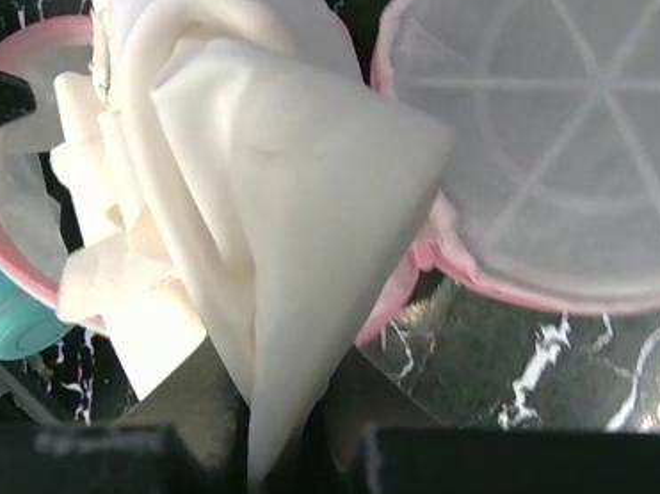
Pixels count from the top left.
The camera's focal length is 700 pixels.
<question>If I'm looking through this camera, how far away is the spot at (201, 233) (centimeters)?</question>
<answer>9.8 cm.</answer>
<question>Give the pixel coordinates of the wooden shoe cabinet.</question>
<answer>I can't tell, because I don't see any wooden shoe cabinet.</answer>
<question>Point to the garment.</question>
<answer>(233, 128)</answer>
<question>At what distance from the camera does the lid near (623, 93) appear (centimeters)?</question>
<answer>Somewhere near 24.7 cm.</answer>
